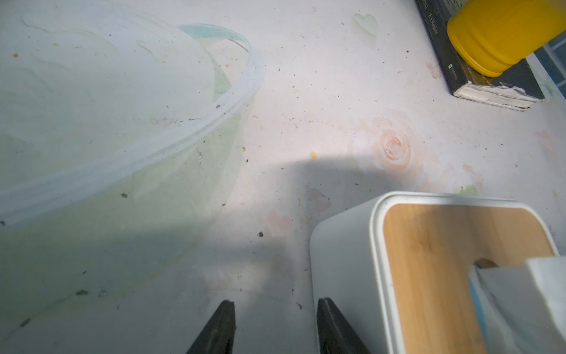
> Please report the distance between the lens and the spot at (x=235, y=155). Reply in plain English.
I'd say 13.8 cm.
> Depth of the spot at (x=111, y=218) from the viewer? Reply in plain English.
I'd say 10.8 cm.
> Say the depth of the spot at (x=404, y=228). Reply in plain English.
It's roughly 8.5 cm from the lens.
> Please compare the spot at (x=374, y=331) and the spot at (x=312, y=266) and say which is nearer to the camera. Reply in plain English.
The spot at (x=374, y=331) is nearer.
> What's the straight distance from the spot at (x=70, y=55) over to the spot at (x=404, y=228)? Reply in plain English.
Looks like 21.4 cm.
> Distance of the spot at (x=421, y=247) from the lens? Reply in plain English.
Its depth is about 8.5 cm.
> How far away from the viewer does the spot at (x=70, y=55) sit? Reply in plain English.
Depth: 12.7 cm.
